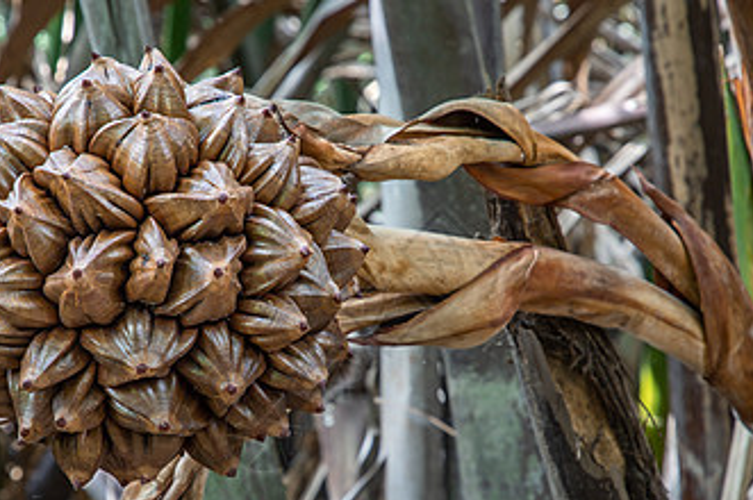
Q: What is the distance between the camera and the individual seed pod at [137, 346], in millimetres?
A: 1083
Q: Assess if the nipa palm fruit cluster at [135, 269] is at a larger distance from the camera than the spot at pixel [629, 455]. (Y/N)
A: N
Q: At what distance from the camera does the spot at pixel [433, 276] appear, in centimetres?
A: 120.0
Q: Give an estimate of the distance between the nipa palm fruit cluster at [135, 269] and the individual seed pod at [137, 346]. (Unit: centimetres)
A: 4.9
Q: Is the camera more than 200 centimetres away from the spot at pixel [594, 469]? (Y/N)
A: N
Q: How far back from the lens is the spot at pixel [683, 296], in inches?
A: 53.2
